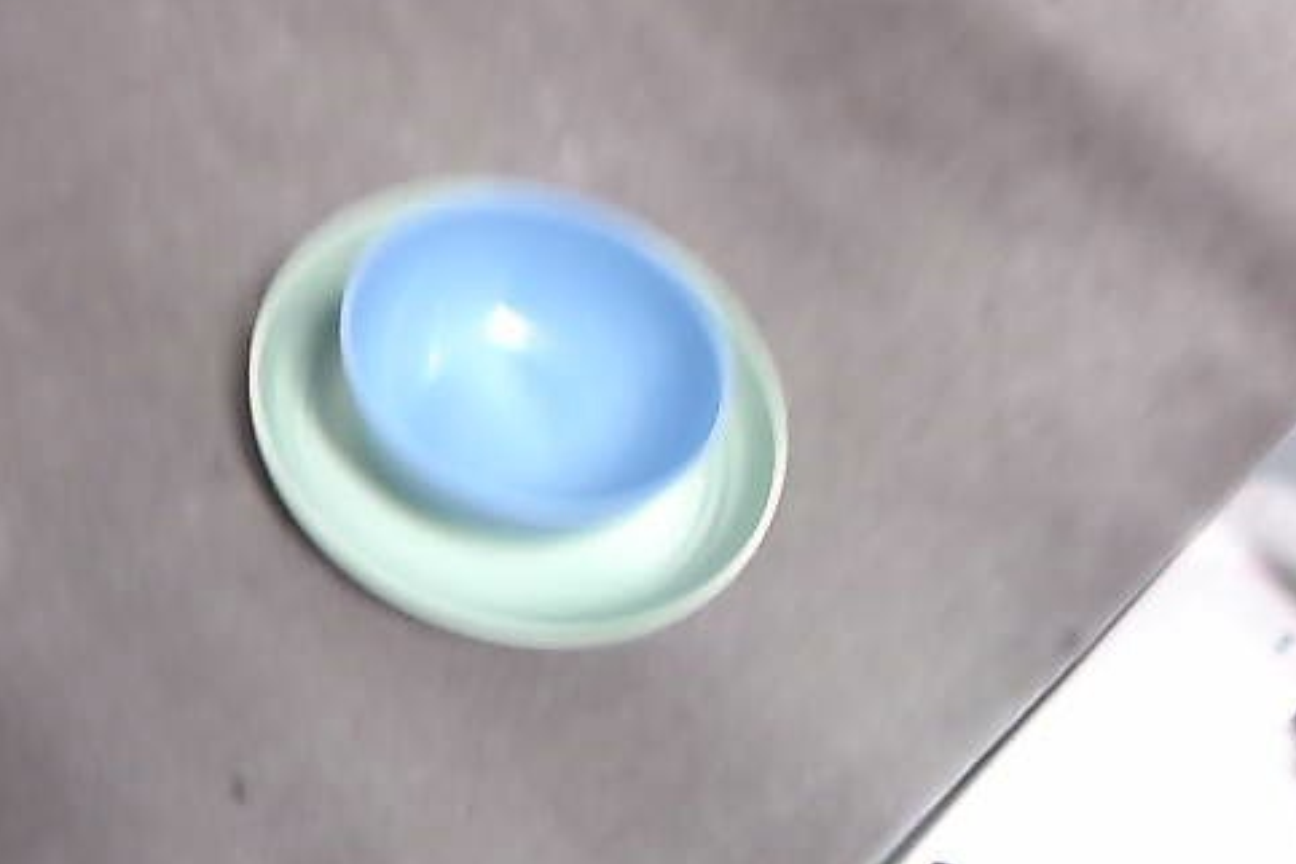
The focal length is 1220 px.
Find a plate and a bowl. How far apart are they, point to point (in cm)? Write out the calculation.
Plate: at (664, 562), depth ≈ 44.8 cm
Bowl: at (529, 358), depth ≈ 47.4 cm
Gap across the image ≈ 9.4 cm
Depth gap = 47.4 - 44.8 = 2.6 cm
Distance = sqrt(gap across the image^2 + depth gap^2) = sqrt(9.4^2 + 2.6^2) = 9.8 cm
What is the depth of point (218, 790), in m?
0.384
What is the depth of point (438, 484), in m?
0.428
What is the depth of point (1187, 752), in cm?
46.5
